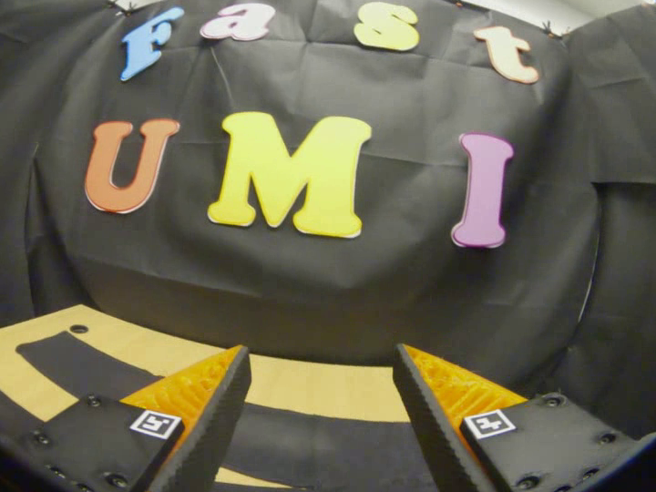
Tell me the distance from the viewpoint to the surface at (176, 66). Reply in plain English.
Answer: Depth: 60.2 cm.
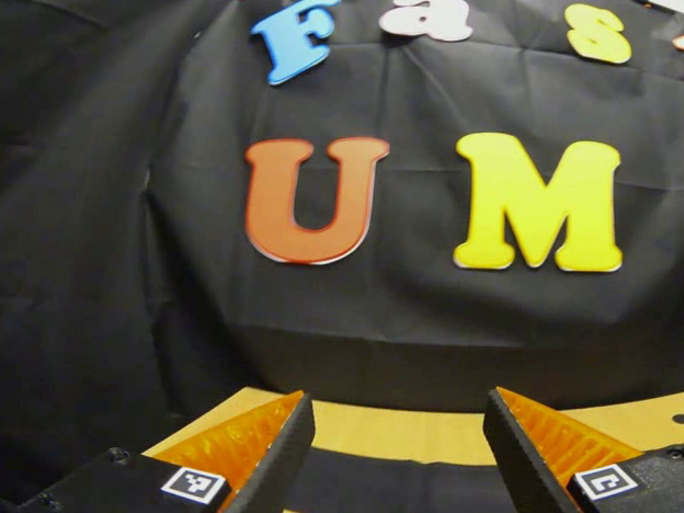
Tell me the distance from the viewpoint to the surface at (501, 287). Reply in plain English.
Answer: Depth: 60.4 cm.
